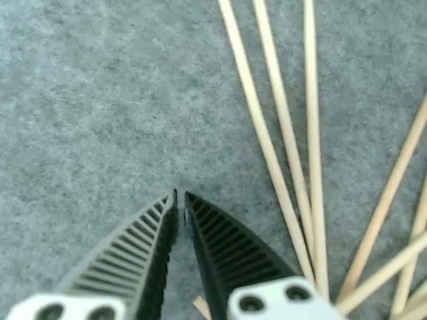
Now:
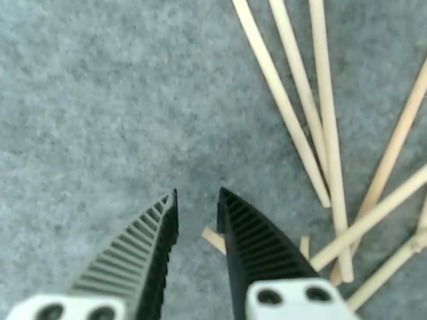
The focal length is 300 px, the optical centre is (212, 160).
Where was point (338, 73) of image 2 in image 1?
[325, 166]
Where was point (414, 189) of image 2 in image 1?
[388, 276]
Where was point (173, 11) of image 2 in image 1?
[195, 96]
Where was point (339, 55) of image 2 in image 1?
[326, 151]
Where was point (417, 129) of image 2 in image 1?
[389, 222]
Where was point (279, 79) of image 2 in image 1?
[277, 164]
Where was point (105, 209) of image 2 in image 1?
hidden
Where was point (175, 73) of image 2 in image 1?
[190, 146]
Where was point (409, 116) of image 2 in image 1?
[383, 210]
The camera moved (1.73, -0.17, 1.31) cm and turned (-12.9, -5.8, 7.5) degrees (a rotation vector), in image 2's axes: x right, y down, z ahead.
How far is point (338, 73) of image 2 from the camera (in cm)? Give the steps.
In image 1: (325, 166)
Lens distortion: small
Corrected for the turn = (325, 166) rotated by (12.9, 5.8, -7.5) degrees = (360, 78)
Disparity in x = 360 - 338 = 22 px
Pixels from centre = 360 - 212 = 148 px
Depth = (focal length * move right - pixels from centre * move ahead) / disparity = (300 * 1.73 - 148 * 1.31) / 22 = (519 - 193.88) / 22 = 325.12 / 22 = 14.8 cm
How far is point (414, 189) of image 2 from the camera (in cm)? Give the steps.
In image 1: (388, 276)
Lens distortion: small
Corrected for the turn = (388, 276) rotated by (12.9, 5.8, -7.5) degrees = (431, 183)
Disparity in x = 431 - 414 = 17 px
Pixels from centre = 431 - 212 = 219 px
Depth = (focal length * move right - pixels from centre * move ahead) / disparity = (300 * 1.73 - 219 * 1.31) / 17 = (519 - 286.89) / 17 = 232.11 / 17 = 13.7 cm
